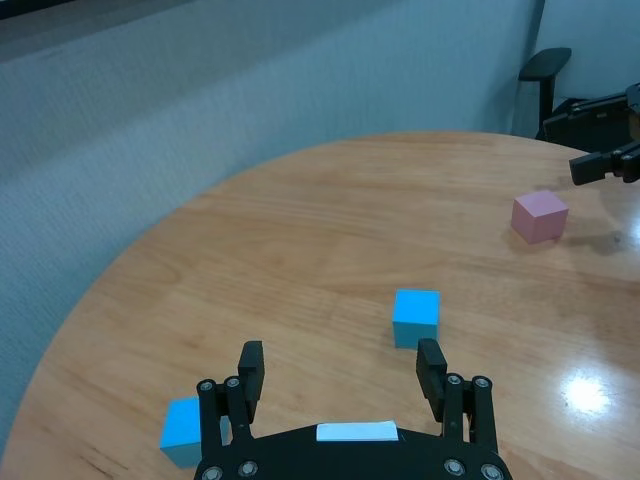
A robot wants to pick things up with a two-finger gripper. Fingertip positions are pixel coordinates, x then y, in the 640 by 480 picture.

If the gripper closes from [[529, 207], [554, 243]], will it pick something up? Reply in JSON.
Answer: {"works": true}

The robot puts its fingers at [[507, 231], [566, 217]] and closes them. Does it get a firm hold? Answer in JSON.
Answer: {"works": true}

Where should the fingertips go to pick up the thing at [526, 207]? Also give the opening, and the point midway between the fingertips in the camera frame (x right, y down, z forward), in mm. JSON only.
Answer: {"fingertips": [[500, 235], [579, 220]], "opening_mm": 67, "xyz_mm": [194, -14, 338]}

